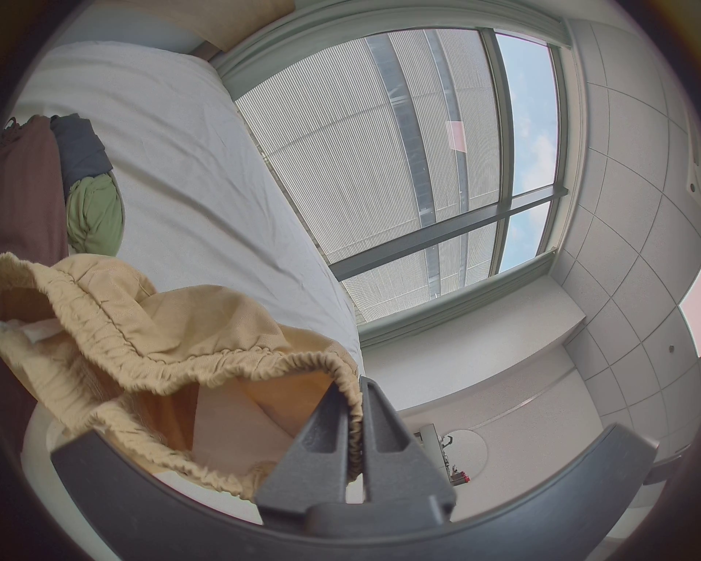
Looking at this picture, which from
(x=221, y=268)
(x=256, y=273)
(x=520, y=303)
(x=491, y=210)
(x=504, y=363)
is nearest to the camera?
(x=221, y=268)

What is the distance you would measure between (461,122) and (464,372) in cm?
215.8

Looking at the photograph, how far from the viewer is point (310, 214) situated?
1.23 meters

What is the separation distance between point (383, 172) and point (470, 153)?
69.7 centimetres

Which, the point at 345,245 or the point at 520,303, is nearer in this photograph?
the point at 345,245

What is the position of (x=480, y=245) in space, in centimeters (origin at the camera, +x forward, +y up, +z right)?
(152.5, 32.6, 120.9)

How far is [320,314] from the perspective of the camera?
87.7cm

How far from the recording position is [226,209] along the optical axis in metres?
0.45

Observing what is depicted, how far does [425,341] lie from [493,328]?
31.74 inches

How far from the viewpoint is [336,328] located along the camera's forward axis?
1.04 meters

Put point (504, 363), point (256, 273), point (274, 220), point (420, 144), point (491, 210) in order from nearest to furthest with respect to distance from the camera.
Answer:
point (256, 273), point (274, 220), point (420, 144), point (491, 210), point (504, 363)

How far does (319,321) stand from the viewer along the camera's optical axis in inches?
32.82

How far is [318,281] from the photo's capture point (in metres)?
1.04

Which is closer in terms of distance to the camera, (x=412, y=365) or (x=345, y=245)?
(x=345, y=245)

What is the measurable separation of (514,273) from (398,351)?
1600mm

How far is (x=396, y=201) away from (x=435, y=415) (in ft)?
7.62

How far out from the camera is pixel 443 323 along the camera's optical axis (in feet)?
6.69

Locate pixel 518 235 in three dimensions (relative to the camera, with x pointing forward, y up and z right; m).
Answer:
(1.527, 0.468, 1.755)

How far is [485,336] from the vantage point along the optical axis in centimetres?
176.9

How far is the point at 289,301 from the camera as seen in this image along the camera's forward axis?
2.112ft

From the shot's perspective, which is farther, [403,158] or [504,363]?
[504,363]

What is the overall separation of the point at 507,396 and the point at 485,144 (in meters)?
2.61

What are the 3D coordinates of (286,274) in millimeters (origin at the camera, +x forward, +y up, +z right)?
(701, 24, -241)
